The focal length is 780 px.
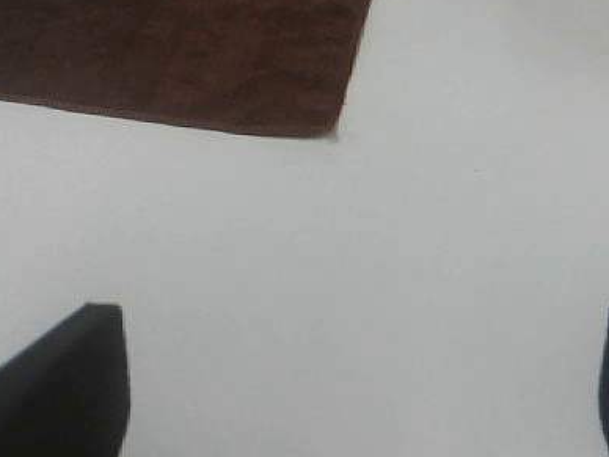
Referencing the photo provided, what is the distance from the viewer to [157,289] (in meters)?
0.403

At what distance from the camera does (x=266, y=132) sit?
45.5 centimetres

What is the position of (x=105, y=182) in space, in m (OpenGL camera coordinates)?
(-0.109, 0.026, -0.443)

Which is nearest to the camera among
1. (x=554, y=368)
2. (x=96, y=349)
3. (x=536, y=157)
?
(x=96, y=349)

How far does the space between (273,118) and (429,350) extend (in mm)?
168

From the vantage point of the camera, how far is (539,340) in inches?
14.71

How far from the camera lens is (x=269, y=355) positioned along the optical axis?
0.379 m

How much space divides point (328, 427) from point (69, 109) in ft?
0.814

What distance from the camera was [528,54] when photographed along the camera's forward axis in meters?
0.481

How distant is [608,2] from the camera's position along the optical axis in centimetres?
50.3

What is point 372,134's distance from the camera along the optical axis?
0.452m

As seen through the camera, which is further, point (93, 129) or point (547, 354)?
point (93, 129)

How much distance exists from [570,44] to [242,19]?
213mm

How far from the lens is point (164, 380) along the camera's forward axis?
37.6 cm

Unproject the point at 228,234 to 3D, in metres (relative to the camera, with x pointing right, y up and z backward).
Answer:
(-0.040, -0.003, -0.418)

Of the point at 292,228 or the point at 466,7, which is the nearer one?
the point at 292,228

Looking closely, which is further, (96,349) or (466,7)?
(466,7)

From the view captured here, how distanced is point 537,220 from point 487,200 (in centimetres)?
2.8

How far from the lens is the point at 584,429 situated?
349 millimetres

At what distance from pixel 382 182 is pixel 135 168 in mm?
138

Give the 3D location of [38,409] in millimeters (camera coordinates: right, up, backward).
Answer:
(-30, -20, -94)

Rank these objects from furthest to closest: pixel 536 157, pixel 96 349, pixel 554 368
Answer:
1. pixel 536 157
2. pixel 554 368
3. pixel 96 349

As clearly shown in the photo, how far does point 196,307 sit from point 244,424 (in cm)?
6.5
